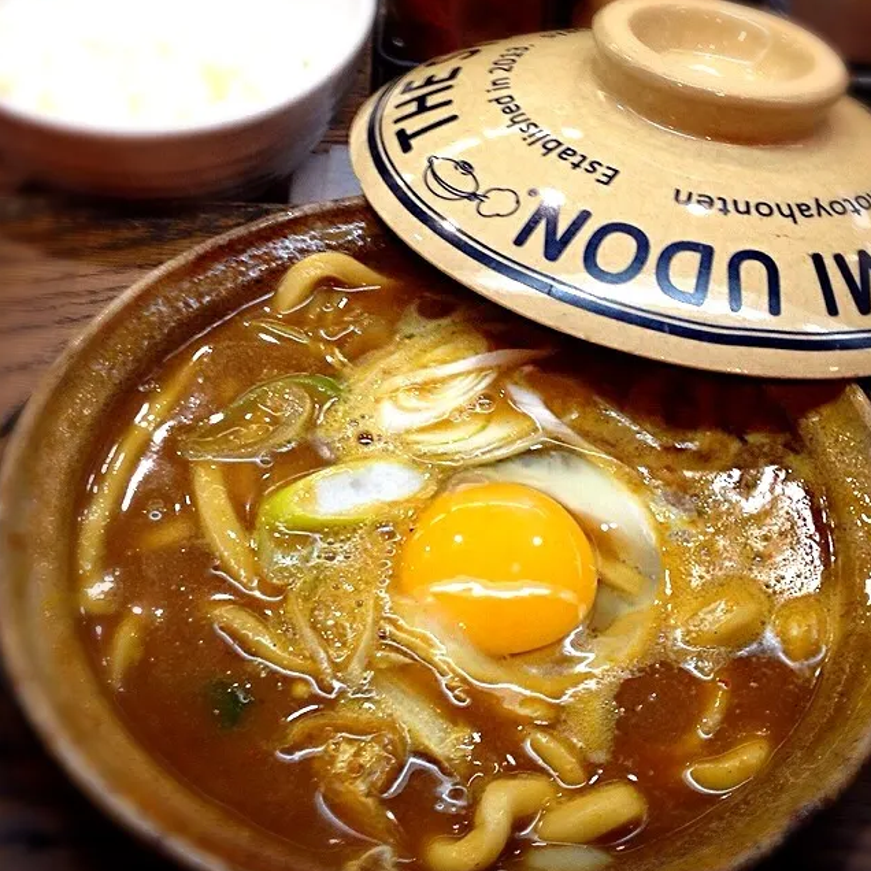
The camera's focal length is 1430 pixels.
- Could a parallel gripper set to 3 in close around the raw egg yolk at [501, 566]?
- Yes
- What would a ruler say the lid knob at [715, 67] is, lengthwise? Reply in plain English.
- It comes to about 2.4 in.
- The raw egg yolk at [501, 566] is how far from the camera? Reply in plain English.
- 12.1 in.
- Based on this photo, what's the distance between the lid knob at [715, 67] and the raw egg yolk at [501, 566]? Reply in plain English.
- ~5.6 in
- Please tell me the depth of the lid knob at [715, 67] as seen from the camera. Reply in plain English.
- About 14.1 in from the camera.
